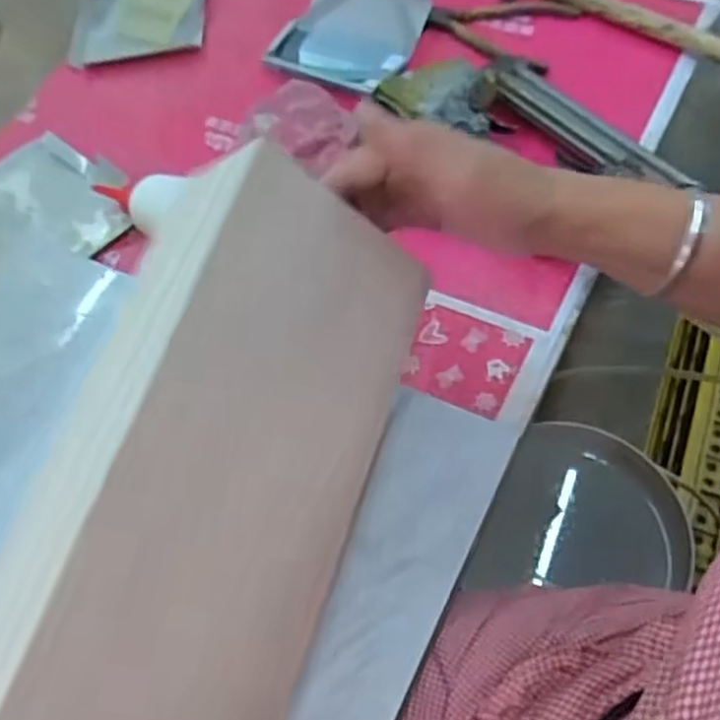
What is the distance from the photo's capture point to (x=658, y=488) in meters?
0.806

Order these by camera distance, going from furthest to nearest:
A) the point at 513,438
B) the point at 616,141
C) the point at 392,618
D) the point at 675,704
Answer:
1. the point at 616,141
2. the point at 513,438
3. the point at 392,618
4. the point at 675,704

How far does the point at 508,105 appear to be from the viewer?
2.044ft

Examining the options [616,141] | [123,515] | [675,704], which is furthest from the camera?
[616,141]

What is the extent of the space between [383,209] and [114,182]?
0.305 m

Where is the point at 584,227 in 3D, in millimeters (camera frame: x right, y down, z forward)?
(116, -68, 381)

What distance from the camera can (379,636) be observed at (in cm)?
42.9

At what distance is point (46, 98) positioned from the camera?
2.392ft

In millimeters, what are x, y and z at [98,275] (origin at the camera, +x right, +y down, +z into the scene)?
(-206, -66, 584)

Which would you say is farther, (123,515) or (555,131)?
(555,131)

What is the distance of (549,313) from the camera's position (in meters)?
0.548

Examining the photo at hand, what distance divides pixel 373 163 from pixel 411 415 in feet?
0.614

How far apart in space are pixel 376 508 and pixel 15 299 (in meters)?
0.338

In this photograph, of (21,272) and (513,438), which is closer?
(513,438)

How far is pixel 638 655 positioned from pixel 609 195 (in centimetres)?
26.8

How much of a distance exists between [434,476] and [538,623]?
141 mm

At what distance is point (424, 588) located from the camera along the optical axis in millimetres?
441

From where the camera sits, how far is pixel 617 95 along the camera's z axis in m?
0.719

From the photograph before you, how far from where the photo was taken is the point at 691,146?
157.6 centimetres

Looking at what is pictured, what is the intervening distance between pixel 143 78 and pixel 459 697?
1.977 ft

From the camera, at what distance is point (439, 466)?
1.570 feet

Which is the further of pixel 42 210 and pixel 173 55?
pixel 173 55

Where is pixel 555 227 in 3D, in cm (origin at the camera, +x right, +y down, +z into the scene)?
(10.1, -6.8, 38.1)
